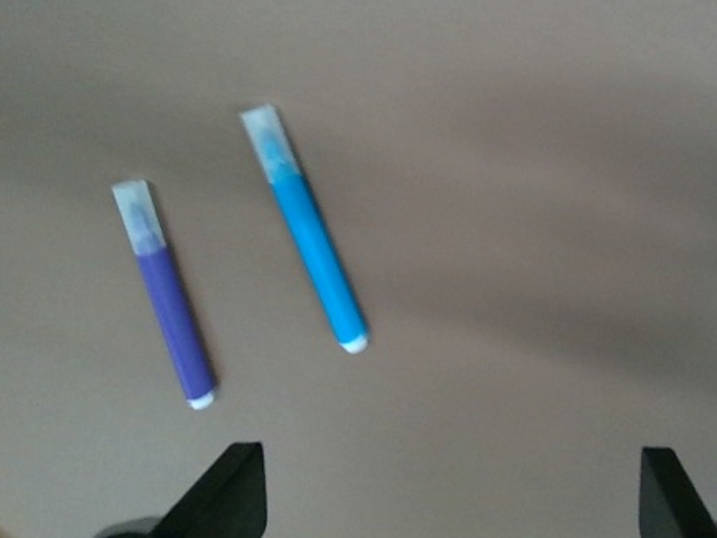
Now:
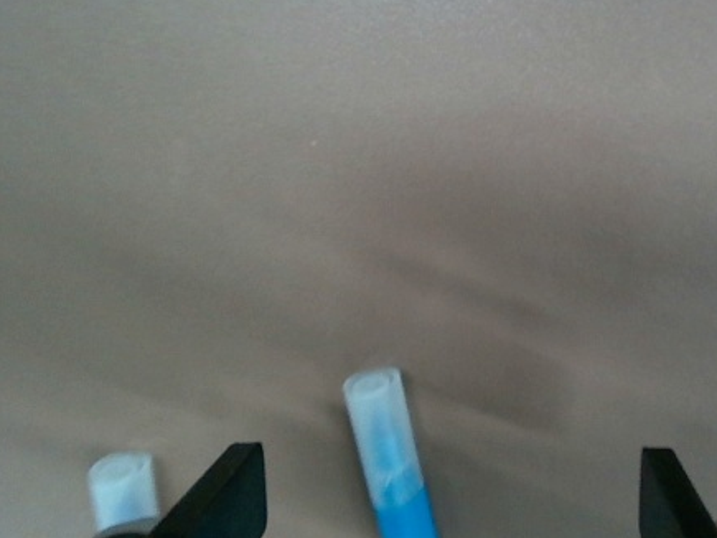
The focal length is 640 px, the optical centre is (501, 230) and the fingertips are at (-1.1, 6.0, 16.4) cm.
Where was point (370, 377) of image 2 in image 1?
[254, 109]
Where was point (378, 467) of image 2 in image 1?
[266, 157]
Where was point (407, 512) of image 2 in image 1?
[290, 186]
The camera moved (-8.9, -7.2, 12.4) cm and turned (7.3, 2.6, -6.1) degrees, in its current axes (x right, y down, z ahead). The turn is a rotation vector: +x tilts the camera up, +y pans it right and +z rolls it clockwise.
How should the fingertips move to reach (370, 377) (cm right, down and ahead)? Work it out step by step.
Match in image 1: (254, 109)
Lens distortion: small
With the camera's turn undone = (254, 109) rotated by (-7.3, -2.6, 6.1) degrees = (235, 163)
Shift in y = 163 - 377 = -214 px
Pixels from centre = 163 - 230 = -67 px
Depth = (focal length * move down - pixels from centre * move ahead) / shift = (640 * (-7.2) - (-67) * 12.4) / (-214) = (-4608 - (-830.8)) / (-214) = -3777.2 / (-214) = 17.7 cm
Right of the camera = (x - centre x) * depth / focal length = (370 - 501) * 17.7 / 640 = -3.6 cm
Down from the camera = (y - centre y) * depth / focal length = (377 - 230) * 17.7 / 640 = 4.1 cm
Offset = (right, down, depth) - fingertips = (-3.6, 4.1, 17.7) - (-1.1, 6.0, 16.4) = (-2.5, -1.9, 1.3) cm
Is that point where the fingertips would close? no
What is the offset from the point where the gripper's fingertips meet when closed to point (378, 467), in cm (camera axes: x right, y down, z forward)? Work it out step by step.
Match in image 1: (266, 157)
Lens distortion: small
With the camera's turn undone = (266, 157) rotated by (-7.3, -2.6, 6.1) degrees = (240, 212)
Shift in y = 212 - 467 = -255 px
Pixels from centre = 212 - 230 = -18 px
Depth = (focal length * move down - pixels from centre * move ahead) / shift = (640 * (-7.2) - (-18) * 12.4) / (-255) = (-4608 - (-223.2)) / (-255) = -4384.8 / (-255) = 17.2 cm
Right of the camera = (x - centre x) * depth / focal length = (378 - 501) * 17.2 / 640 = -3.3 cm
Down from the camera = (y - centre y) * depth / focal length = (467 - 230) * 17.2 / 640 = 6.4 cm
Offset = (right, down, depth) - fingertips = (-3.3, 6.4, 17.2) - (-1.1, 6.0, 16.4) = (-2.2, 0.4, 0.8) cm
Is that point where the fingertips would close? maybe
